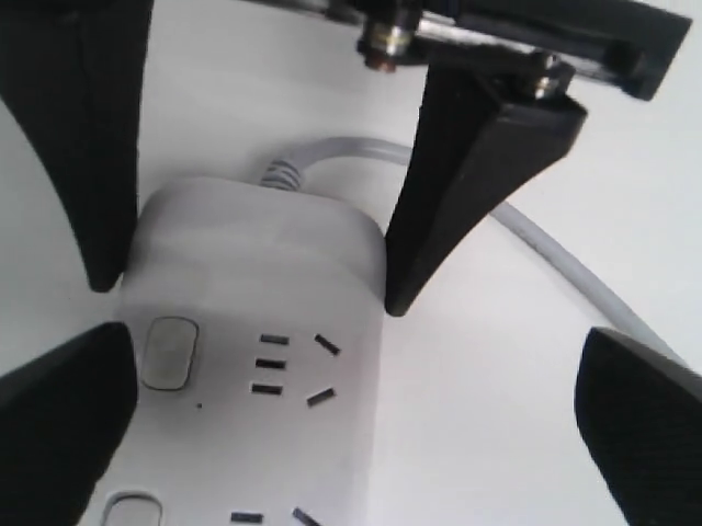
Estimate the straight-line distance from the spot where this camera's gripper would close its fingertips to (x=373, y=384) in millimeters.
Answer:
31

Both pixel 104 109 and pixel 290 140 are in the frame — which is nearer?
pixel 104 109

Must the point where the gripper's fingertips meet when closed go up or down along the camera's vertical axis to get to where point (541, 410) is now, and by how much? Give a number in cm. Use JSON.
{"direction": "down", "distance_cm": 2.5}

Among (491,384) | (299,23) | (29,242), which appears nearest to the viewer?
(29,242)

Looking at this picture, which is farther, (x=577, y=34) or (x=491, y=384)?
(x=491, y=384)

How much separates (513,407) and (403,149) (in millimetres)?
101

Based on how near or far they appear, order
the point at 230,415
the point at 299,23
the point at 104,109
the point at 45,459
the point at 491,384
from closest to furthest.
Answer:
1. the point at 45,459
2. the point at 104,109
3. the point at 230,415
4. the point at 491,384
5. the point at 299,23

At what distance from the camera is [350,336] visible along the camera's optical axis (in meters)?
0.152

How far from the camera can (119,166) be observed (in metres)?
0.130

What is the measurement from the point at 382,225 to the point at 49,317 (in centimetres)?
11.1

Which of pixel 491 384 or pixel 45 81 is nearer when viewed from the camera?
pixel 45 81

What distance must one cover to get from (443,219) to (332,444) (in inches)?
2.57

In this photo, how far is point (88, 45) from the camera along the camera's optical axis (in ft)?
0.340

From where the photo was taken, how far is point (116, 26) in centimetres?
11.3

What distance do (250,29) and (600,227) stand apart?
159 millimetres

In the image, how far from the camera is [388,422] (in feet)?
0.575

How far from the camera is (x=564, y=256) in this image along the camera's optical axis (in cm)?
20.7

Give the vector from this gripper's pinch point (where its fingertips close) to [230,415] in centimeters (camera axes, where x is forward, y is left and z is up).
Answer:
(1.8, 3.2, -1.1)

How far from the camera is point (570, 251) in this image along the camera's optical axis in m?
0.212

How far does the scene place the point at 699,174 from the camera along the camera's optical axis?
0.787 feet

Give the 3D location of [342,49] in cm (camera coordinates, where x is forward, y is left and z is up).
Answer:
(21.9, 0.3, 7.8)

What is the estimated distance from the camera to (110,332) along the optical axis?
110mm

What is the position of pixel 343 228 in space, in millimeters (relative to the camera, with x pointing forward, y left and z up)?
(162, 2, 4)

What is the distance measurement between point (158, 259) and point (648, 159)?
206mm

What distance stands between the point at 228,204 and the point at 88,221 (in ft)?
0.132

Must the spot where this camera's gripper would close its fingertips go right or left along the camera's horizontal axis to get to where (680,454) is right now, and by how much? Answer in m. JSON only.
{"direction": "right", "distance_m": 0.052}

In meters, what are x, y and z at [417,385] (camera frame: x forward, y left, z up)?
(0.181, -0.023, -0.048)
